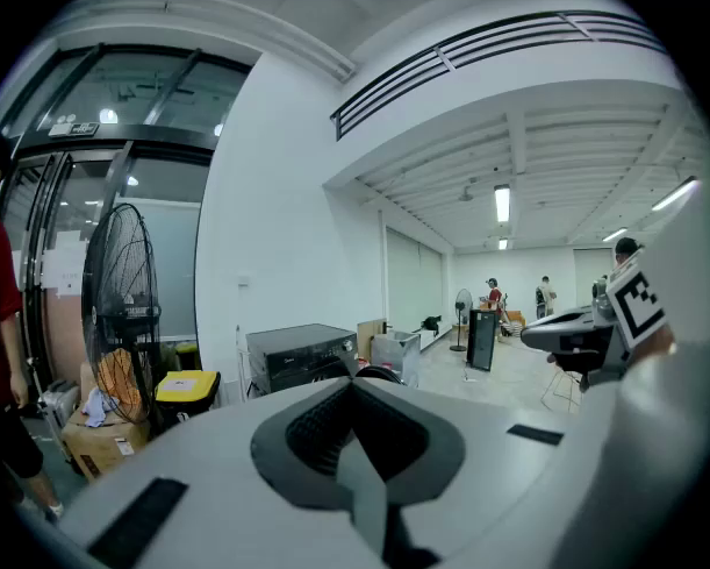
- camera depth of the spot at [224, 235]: 45.4 inches
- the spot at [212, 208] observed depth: 42.2 inches
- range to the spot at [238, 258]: 48.7 inches
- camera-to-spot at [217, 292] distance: 43.6 inches
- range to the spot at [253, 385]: 40.0 inches
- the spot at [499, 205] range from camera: 75.7 inches
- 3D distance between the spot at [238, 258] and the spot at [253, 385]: 38.4 inches
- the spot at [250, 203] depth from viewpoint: 51.0 inches
